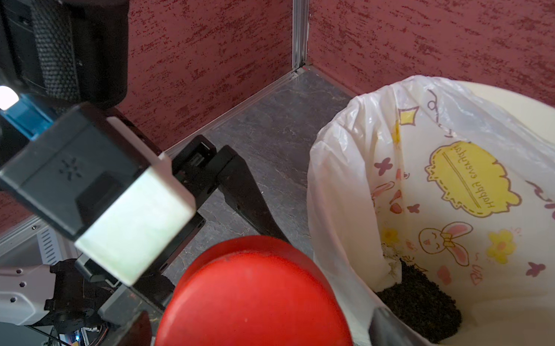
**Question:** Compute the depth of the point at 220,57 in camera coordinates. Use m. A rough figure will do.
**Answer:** about 0.66 metres

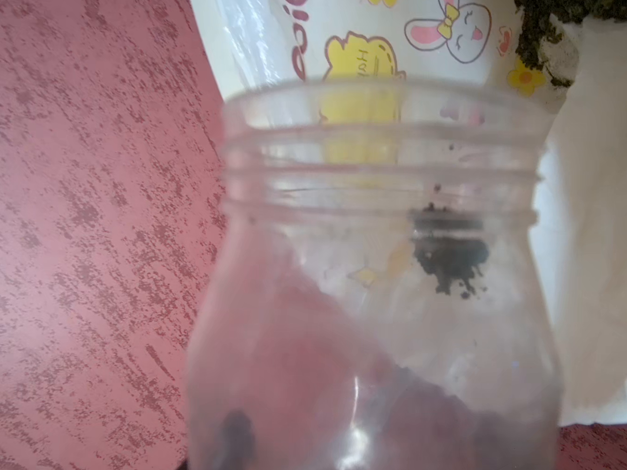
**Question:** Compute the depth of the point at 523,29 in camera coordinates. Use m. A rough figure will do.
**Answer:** about 0.24 metres

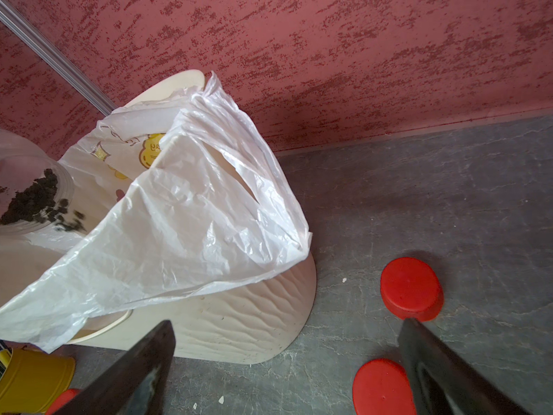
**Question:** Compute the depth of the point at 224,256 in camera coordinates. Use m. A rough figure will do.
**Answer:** about 0.16 metres

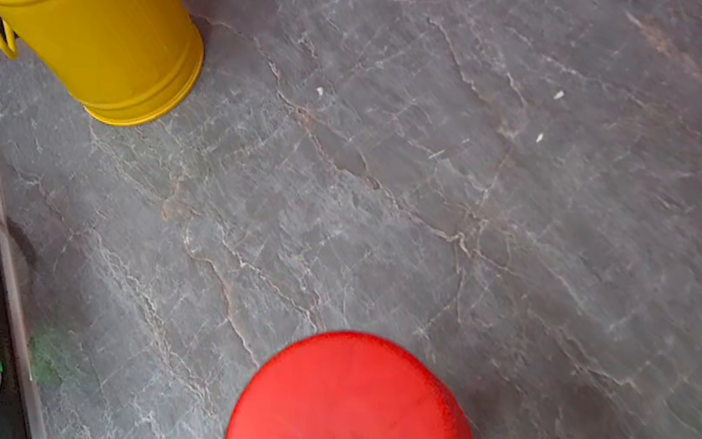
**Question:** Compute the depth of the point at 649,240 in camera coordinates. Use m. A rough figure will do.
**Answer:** about 0.29 metres

